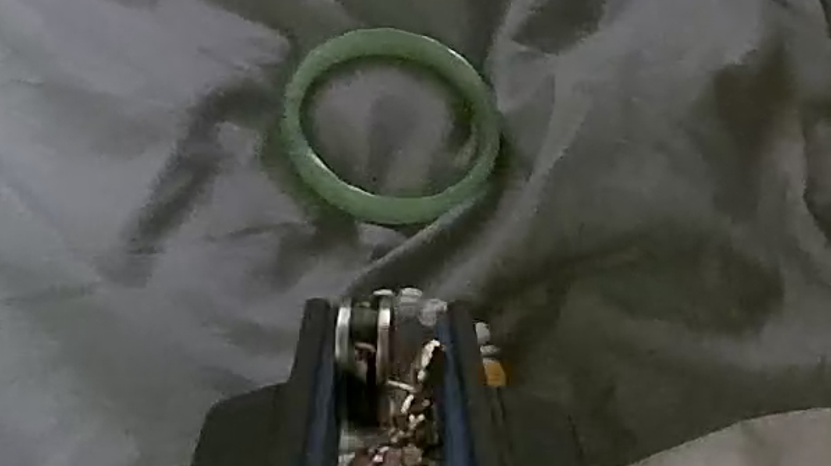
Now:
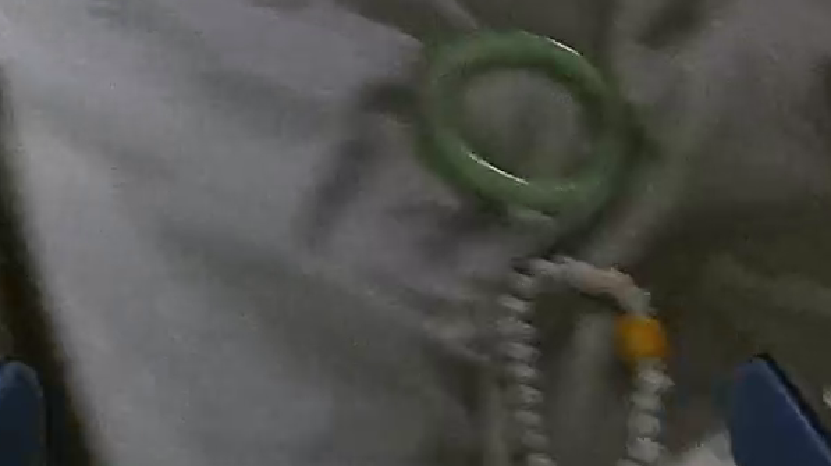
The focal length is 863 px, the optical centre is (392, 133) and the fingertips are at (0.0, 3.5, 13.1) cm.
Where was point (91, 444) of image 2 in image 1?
out of view
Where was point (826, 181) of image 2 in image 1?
[703, 206]
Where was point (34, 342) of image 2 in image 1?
out of view
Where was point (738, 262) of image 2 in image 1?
[602, 296]
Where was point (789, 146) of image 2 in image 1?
[662, 165]
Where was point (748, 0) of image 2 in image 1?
out of view
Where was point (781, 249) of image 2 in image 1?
[650, 282]
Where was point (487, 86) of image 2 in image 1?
[348, 89]
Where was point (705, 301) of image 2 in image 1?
[562, 339]
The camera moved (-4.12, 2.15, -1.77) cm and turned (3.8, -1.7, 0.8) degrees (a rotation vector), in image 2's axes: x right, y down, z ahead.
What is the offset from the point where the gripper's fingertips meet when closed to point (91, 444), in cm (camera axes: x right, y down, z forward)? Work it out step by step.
Match in image 1: out of view, so can't triangulate
Depth by eye: about 17.7 cm
Right of the camera: about -6.8 cm
Down from the camera: about 7.0 cm
From the fingertips = (right, down, depth) - fingertips = (-6.8, 7.0, 17.7) - (0.0, 3.5, 13.1) = (-6.8, 3.5, 4.6) cm
Between the fingers? no
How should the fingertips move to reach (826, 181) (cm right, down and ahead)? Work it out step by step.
Match in image 1: (703, 206)
Lens distortion: too large to triangulate
Depth by eye: about 25.6 cm
Right of the camera: about 14.2 cm
Down from the camera: about 1.6 cm
From the fingertips = (right, down, depth) - fingertips = (14.2, 1.6, 25.6) - (0.0, 3.5, 13.1) = (14.2, -1.9, 12.5) cm
Between the fingers? no
